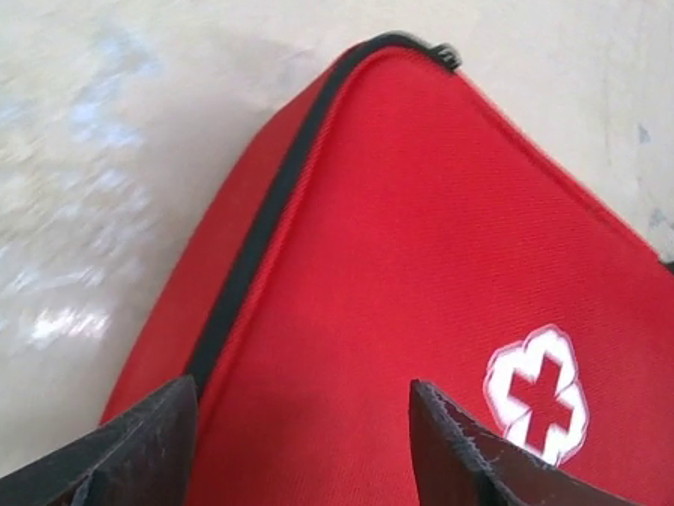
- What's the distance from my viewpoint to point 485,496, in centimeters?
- Point 485,496 lies at roughly 7.8 centimeters from the camera.
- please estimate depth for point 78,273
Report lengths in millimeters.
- The estimated depth of point 78,273 from the camera is 242 millimeters.
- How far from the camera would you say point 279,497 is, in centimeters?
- The range from the camera to point 279,497 is 16.4 centimeters.
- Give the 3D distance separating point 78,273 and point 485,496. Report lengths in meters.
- Point 78,273 and point 485,496 sit about 0.209 meters from each other.
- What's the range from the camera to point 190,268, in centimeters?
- From the viewpoint of this photo, point 190,268 is 23.0 centimeters away.
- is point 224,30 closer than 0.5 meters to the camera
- yes
